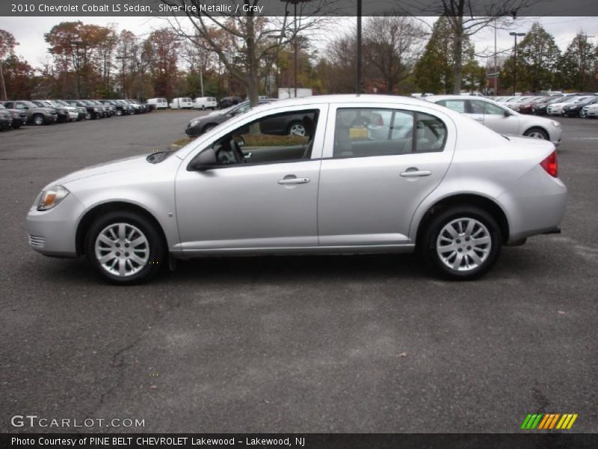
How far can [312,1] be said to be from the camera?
728 inches

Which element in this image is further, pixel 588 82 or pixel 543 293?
pixel 588 82

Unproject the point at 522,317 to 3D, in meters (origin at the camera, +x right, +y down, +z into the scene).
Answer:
(1.73, 0.72, 4.39)

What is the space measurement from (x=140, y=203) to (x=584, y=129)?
24960 millimetres

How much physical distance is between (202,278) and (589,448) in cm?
361

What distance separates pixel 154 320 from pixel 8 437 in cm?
160

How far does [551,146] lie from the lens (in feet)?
17.9

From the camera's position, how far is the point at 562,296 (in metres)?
4.83

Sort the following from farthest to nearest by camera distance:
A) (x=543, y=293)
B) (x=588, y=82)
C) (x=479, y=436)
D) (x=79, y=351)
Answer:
(x=588, y=82) → (x=543, y=293) → (x=79, y=351) → (x=479, y=436)

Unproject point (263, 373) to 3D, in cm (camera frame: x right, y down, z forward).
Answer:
(-22, 94, 357)

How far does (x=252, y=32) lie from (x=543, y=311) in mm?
15059

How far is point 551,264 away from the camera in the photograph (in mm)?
5730

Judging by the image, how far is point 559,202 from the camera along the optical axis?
17.1 feet

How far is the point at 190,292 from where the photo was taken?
509cm

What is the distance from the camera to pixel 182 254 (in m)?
5.18

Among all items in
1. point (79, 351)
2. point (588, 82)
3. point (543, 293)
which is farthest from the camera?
point (588, 82)

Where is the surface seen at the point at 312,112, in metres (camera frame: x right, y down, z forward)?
(0.13, -1.04, 5.25)

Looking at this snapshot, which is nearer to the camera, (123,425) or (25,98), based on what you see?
(123,425)

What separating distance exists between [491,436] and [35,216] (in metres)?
4.29

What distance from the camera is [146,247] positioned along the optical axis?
16.9 feet

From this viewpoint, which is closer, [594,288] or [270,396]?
[270,396]

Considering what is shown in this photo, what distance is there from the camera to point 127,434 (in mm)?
2973

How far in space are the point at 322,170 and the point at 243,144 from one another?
104 centimetres
